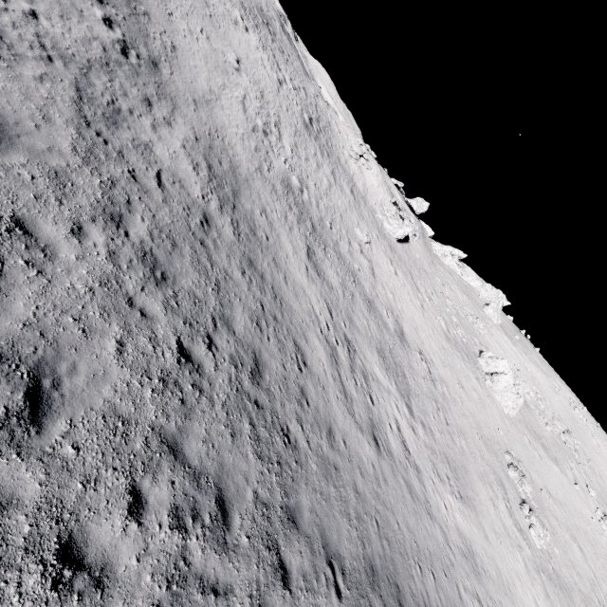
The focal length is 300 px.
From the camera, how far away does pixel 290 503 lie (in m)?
8.22

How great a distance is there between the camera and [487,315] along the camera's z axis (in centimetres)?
5000

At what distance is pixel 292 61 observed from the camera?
36719 mm

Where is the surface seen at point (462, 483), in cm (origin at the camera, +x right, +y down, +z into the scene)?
(1019, 1153, 1947)

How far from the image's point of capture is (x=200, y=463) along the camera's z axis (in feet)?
21.7

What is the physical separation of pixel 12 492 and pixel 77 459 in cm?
82

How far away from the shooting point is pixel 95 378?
18.7ft

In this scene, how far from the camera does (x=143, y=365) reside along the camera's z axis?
6648 millimetres

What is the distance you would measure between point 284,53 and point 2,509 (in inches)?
1720

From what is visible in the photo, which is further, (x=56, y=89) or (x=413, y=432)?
(x=413, y=432)

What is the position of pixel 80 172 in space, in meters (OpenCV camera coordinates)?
(-5.70, -3.35, 7.74)

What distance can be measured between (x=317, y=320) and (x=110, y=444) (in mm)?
11308

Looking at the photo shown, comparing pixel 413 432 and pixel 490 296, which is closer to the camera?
pixel 413 432

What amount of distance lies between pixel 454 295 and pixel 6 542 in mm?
49023

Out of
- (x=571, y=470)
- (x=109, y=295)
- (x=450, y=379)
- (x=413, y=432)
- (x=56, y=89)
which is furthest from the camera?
(x=571, y=470)

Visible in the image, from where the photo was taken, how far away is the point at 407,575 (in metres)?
11.2

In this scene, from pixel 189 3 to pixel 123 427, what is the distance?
81.4ft

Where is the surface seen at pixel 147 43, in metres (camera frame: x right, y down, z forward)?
(-6.92, -11.54, 13.45)

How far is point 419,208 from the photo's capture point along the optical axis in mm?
54531

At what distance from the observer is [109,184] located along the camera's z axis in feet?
27.4

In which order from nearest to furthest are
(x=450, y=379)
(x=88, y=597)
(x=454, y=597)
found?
(x=88, y=597) < (x=454, y=597) < (x=450, y=379)

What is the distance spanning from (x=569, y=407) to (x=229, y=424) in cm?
5732
